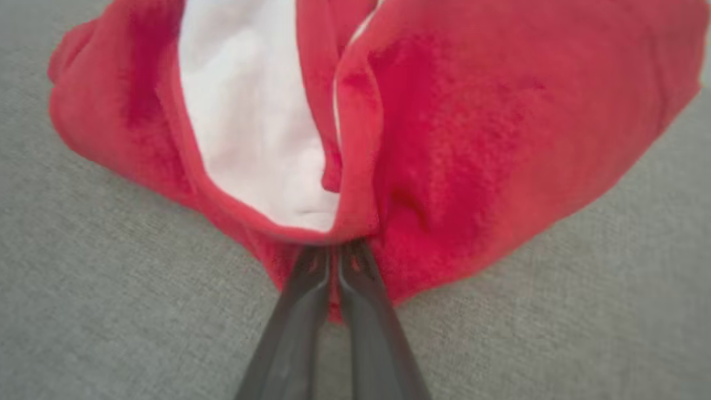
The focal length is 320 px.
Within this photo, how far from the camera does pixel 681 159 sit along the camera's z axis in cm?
13.8

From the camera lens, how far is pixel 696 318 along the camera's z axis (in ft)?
0.338

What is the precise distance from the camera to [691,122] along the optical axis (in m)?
0.151

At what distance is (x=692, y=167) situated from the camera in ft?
0.447

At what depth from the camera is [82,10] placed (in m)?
0.137
